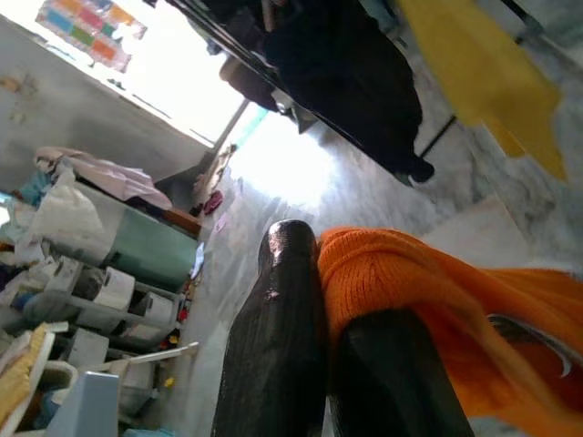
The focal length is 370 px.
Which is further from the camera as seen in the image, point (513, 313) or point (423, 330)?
point (513, 313)

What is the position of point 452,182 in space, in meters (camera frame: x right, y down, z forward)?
(0.455, -0.098, 1.054)

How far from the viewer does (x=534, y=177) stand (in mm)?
877

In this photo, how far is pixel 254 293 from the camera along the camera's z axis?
2.45 inches

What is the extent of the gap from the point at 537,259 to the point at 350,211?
661 mm

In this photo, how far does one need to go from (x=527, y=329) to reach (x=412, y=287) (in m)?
0.065

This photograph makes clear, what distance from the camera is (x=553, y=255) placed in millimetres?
780

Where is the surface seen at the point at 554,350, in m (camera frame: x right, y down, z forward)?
(0.074, 0.038, 0.103)

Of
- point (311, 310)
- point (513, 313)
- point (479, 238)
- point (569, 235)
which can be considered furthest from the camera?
point (479, 238)

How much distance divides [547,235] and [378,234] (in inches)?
35.99

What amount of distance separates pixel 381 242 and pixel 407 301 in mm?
12

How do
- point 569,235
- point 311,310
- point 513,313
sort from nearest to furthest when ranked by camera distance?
point 311,310 → point 513,313 → point 569,235

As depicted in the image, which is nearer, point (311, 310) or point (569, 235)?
point (311, 310)

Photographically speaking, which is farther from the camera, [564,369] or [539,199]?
[539,199]

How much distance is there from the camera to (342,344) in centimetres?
5.8

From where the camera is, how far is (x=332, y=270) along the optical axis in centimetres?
6.6

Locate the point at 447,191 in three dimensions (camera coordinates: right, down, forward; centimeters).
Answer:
(44.1, -7.1, 105.2)

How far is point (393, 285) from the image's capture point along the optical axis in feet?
0.198

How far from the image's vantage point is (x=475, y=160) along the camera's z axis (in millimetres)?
1026

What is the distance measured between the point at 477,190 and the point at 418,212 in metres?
0.181

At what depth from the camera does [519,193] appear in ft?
2.910

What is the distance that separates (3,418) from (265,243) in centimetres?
165.4

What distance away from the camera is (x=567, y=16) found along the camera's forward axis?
99.5 cm
